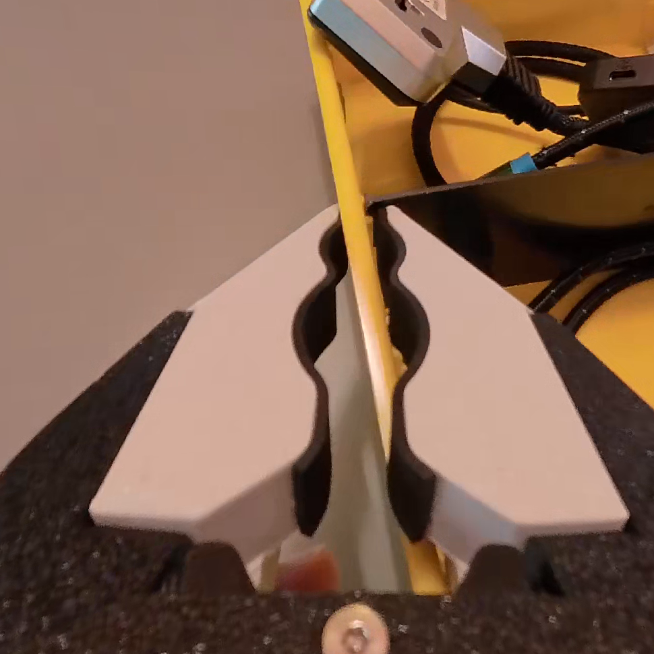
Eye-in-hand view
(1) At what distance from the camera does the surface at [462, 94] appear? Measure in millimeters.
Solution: 204
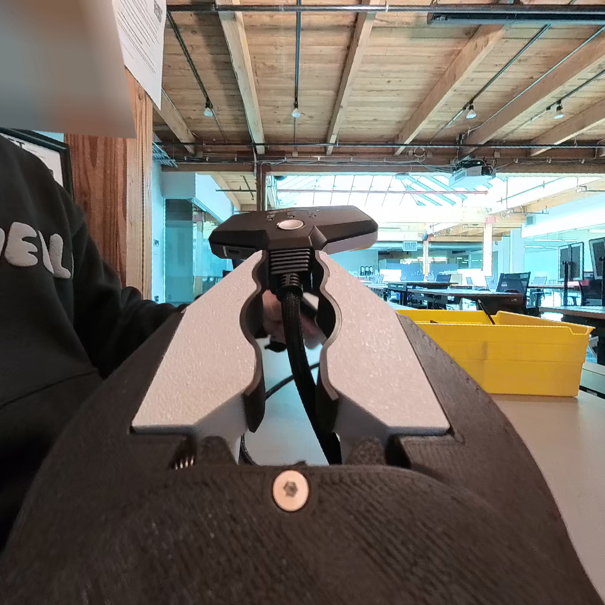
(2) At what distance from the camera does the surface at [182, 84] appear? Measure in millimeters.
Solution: 3725
